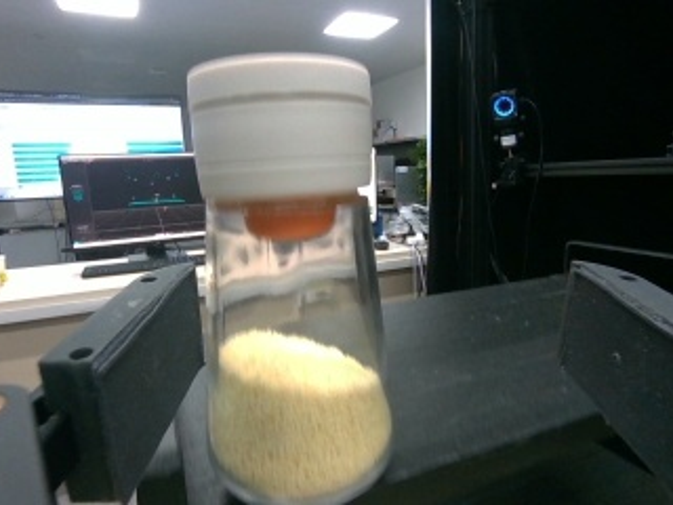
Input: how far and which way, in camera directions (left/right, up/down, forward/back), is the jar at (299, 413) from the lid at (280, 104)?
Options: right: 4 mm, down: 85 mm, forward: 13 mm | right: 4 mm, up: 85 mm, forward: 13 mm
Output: right: 4 mm, down: 85 mm, forward: 13 mm
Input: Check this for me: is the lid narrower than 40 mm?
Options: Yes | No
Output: No
